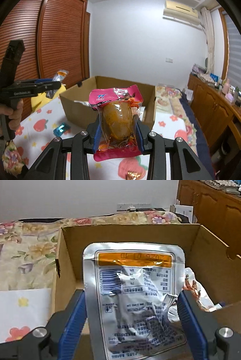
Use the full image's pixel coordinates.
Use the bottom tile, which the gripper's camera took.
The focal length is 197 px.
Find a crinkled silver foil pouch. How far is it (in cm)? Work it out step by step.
Position in the image: (136, 303)
Endpoints: (86, 307), (169, 307)
Span in pixels = 169 − 86 = 83 px
Actual span ≈ 4.9 cm
Depth = focal length × actual span / span in pixels = 197 × 4.9 / 83 = 11.6 cm
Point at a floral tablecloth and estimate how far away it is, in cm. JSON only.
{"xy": [7, 319], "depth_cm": 28.2}
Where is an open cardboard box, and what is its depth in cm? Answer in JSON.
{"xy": [228, 287], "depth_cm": 33.7}
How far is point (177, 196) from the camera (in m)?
2.387
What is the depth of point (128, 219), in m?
1.365
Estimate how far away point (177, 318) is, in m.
0.111
